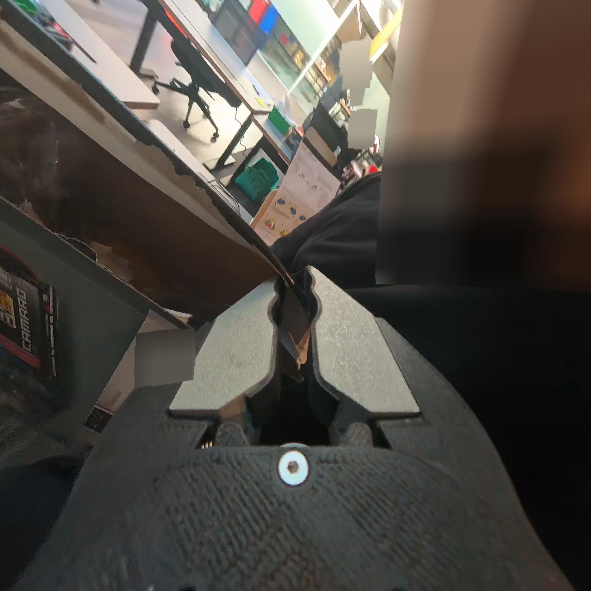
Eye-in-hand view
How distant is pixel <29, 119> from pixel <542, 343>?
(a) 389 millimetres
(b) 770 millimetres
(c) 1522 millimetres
a

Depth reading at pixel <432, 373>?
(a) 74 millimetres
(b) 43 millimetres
a

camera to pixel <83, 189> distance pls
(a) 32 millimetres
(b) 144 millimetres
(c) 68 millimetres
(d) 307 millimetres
b

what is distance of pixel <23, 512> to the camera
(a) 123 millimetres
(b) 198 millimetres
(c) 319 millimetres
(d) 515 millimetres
d

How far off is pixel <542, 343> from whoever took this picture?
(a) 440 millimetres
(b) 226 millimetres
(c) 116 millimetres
b

